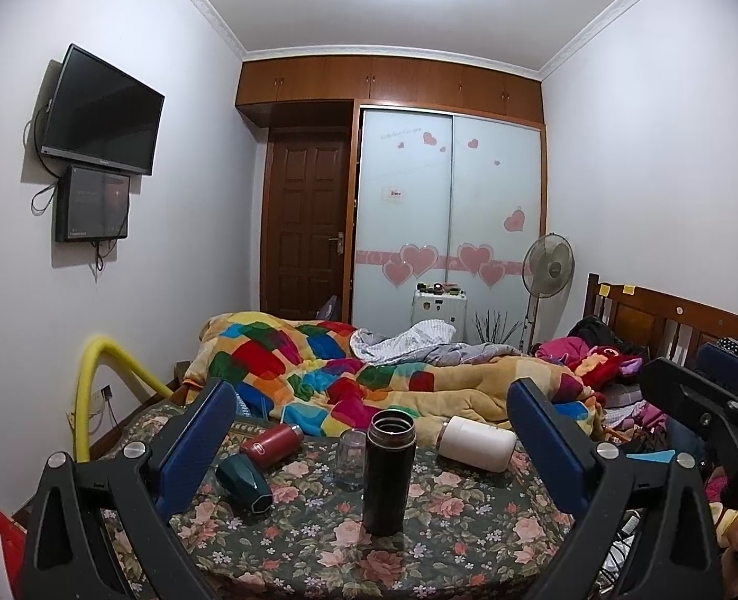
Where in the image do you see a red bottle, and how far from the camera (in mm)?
(271, 445), 517 mm

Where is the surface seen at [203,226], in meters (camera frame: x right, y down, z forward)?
(-1.162, -0.510, 2.038)

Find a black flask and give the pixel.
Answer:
(388, 472)

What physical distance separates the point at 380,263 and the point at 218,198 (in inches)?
53.09

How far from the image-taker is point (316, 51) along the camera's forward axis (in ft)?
6.683

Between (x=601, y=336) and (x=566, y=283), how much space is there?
2.377 feet

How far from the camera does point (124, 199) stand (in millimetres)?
1085

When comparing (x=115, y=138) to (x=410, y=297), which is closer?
(x=115, y=138)

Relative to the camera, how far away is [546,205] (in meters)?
2.240

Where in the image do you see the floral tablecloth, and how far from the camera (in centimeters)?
(451, 530), 39.0 centimeters

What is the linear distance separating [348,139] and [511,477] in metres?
2.970

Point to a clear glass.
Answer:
(353, 458)

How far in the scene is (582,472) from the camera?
0.209 feet

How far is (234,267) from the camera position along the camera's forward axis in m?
2.652

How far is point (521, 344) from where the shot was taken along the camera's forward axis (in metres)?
2.187

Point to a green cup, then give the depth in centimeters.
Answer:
(244, 485), 40.5 centimeters

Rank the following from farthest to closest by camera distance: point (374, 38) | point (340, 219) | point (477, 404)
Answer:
point (340, 219), point (374, 38), point (477, 404)

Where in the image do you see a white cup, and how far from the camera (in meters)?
[477,443], 0.511 meters

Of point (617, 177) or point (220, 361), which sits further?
point (617, 177)

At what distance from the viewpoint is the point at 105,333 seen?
1.107 metres

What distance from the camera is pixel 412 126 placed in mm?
2201

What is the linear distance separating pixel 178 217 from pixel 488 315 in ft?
7.508

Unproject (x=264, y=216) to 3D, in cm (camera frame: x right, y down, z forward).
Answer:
(-100.7, -80.3, 295.8)
